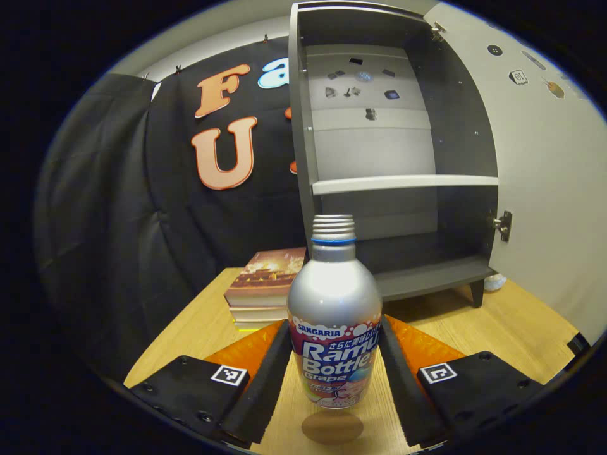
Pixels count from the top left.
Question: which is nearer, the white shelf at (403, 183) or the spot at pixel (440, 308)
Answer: white shelf at (403, 183)

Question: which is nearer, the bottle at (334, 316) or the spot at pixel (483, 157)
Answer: bottle at (334, 316)

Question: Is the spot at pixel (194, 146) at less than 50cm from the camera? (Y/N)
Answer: N

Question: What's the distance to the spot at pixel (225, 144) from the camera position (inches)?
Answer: 29.1

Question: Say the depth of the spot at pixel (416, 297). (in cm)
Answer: 41.8

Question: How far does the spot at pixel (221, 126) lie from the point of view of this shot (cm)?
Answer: 71.9

